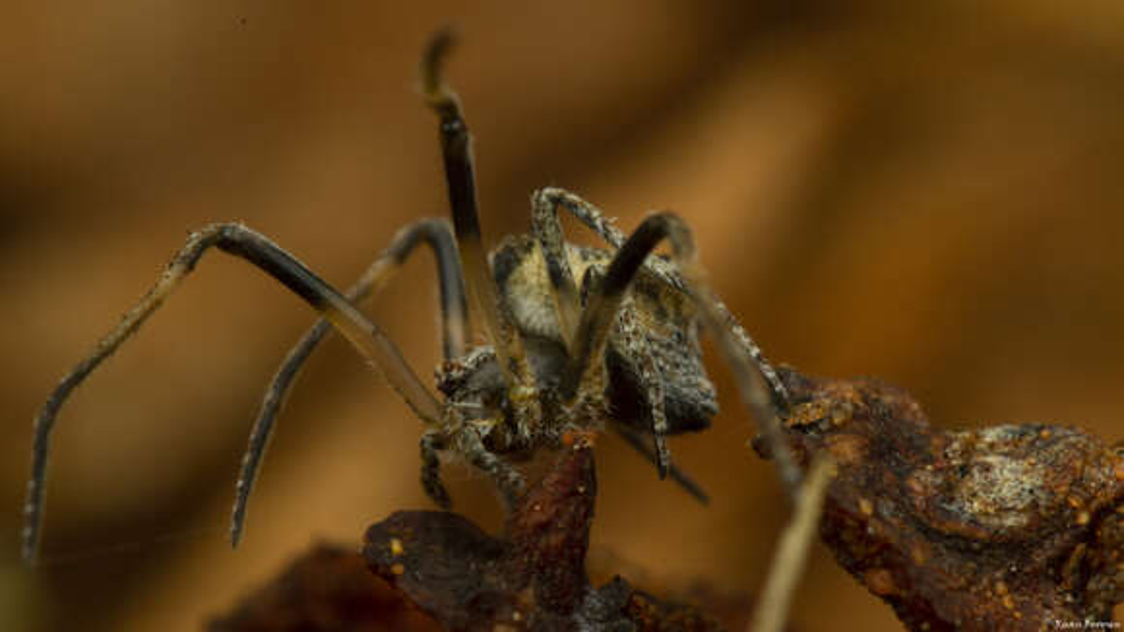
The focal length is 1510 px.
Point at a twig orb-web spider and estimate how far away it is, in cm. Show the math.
Pixel: (530, 334)
Edges: (53, 392), (745, 334)
Size in the image = sqrt((745 - 53)^2 + (392 - 334)^2) = 694 px
Physical size ≈ 1.4 cm
Depth = focal length * physical size / size in the image = 1510 * 1.4 / 694 = 3.0 cm
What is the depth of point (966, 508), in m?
0.02
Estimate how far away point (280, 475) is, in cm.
4.1
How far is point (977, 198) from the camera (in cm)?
3.7
